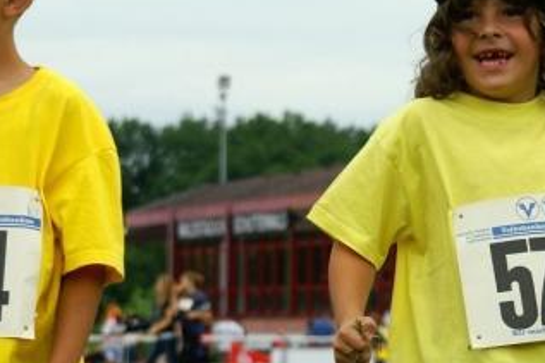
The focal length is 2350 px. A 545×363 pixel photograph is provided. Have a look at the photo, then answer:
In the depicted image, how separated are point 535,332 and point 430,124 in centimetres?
60

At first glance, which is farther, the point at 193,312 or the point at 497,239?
the point at 193,312

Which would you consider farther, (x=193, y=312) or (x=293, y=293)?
(x=293, y=293)

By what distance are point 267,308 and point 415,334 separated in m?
58.0

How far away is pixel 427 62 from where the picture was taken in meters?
5.97

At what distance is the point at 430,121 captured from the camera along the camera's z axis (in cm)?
585

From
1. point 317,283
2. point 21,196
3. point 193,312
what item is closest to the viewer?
point 21,196

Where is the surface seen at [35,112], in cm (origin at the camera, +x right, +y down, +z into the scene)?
(-53, -15, 530)

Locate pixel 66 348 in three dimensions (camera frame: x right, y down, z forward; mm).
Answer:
(-452, 366, 5159)

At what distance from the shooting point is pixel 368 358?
5374 mm

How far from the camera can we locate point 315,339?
45.8 metres

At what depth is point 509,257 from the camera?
18.7 ft

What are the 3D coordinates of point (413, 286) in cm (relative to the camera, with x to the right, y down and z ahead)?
(35, 26, 583)

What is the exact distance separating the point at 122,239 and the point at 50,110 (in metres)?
0.33

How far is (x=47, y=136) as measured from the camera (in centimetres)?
530

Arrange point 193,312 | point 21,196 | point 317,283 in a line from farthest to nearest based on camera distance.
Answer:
point 317,283
point 193,312
point 21,196

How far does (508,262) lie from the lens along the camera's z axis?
224 inches

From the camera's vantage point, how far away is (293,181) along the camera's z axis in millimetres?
66071

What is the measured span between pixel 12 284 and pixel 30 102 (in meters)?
0.43

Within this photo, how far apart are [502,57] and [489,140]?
211mm

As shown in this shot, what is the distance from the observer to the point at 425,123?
5.85 meters

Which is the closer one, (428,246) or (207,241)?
(428,246)

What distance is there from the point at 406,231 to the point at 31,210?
109 centimetres
